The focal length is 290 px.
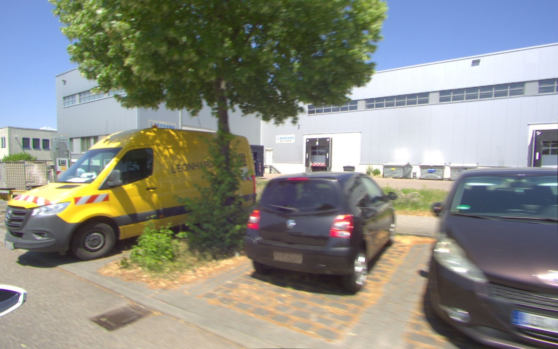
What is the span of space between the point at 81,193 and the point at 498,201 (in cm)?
740

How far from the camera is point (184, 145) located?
708cm

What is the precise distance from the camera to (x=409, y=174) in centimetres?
2835

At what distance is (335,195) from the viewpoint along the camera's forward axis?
3.54 metres

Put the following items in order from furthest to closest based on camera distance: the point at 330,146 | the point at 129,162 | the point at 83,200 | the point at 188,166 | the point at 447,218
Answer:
the point at 330,146 > the point at 188,166 > the point at 129,162 > the point at 83,200 > the point at 447,218

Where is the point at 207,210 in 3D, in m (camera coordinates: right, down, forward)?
(-1.46, 0.60, 5.74)

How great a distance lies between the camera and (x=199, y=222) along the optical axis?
19.5 ft

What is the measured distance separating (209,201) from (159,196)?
1.20 m

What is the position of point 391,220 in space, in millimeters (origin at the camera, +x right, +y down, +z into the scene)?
(1998, 703, 5108)

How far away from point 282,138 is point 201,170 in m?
32.0

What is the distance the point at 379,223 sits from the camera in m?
4.40

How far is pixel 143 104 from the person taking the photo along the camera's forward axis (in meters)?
5.24

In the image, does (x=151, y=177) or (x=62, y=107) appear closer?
(x=151, y=177)

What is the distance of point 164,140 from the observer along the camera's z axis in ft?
21.8

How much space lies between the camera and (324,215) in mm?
3516

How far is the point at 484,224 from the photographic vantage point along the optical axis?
107 inches

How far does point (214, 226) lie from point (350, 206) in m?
3.10

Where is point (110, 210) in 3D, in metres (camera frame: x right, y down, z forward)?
(-3.29, 0.57, 5.56)

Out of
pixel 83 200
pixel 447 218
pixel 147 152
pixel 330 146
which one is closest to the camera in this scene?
pixel 447 218

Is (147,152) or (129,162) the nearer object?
(129,162)

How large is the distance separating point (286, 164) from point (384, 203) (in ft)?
110

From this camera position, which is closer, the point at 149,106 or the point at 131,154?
the point at 149,106

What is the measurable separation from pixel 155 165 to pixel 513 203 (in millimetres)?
6711
